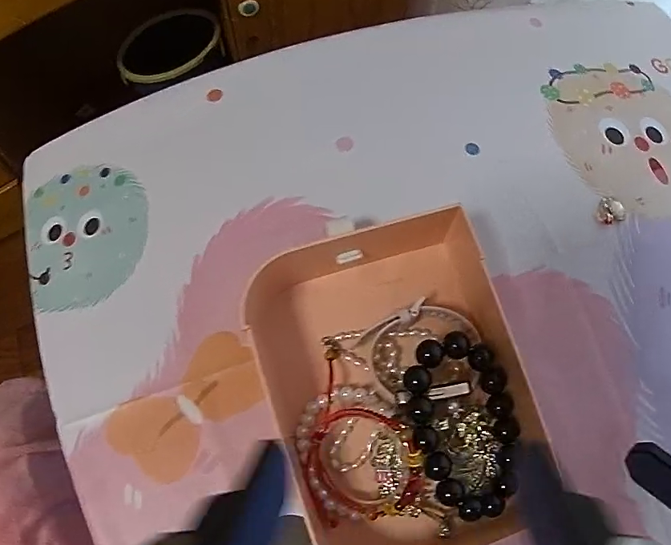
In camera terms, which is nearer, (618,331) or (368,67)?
(618,331)

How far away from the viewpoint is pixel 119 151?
347 mm

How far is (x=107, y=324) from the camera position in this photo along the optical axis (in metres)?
0.297

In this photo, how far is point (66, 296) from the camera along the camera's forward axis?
30.5cm

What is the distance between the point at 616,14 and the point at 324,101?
13.23 inches

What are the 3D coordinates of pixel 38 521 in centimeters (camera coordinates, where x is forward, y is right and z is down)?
(40.1, -32.4, 24.5)

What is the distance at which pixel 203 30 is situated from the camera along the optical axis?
3.308 ft

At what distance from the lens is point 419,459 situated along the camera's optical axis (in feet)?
0.760

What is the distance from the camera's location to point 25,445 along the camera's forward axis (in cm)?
43.7

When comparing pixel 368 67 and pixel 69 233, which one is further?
pixel 368 67

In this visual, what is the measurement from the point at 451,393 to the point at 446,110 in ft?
0.698

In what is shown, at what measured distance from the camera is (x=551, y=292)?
29.6cm

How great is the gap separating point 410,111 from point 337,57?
80 mm

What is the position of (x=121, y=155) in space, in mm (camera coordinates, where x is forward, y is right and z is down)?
(345, -164, -91)

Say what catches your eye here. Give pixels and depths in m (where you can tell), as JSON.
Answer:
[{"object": "box", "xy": [390, 241], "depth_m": 0.282}, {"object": "bracelets", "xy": [464, 417]}]

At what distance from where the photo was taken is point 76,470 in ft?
0.867

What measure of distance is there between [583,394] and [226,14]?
78.1 cm
